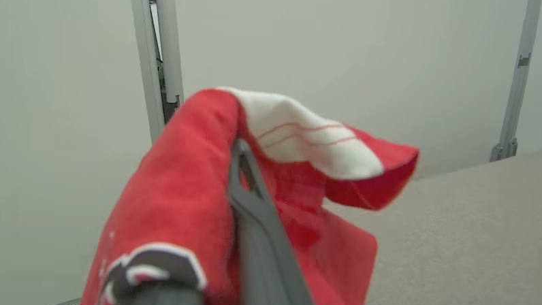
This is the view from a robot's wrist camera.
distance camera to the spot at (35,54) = 503mm.
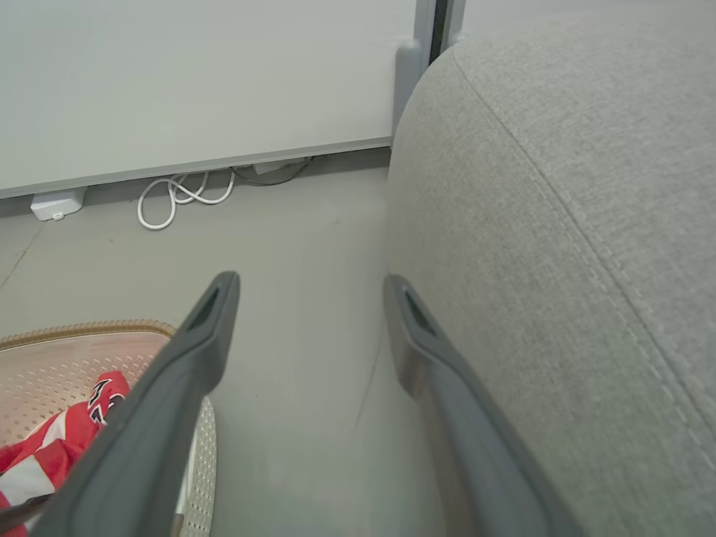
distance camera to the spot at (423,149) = 285mm.
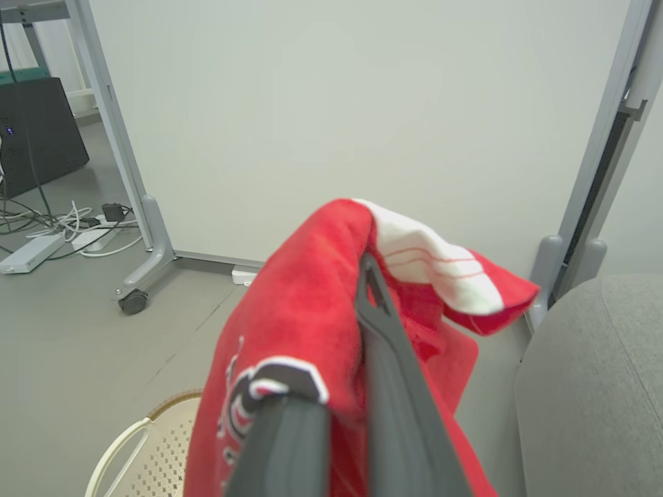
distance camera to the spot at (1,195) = 1557mm.
